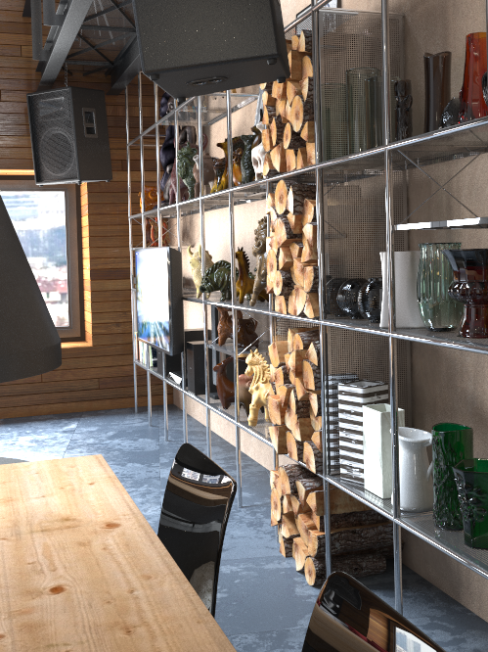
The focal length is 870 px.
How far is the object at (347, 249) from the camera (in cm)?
329.4
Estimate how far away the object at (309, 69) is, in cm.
328.4
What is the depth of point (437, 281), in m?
2.522
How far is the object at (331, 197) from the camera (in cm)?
340.1
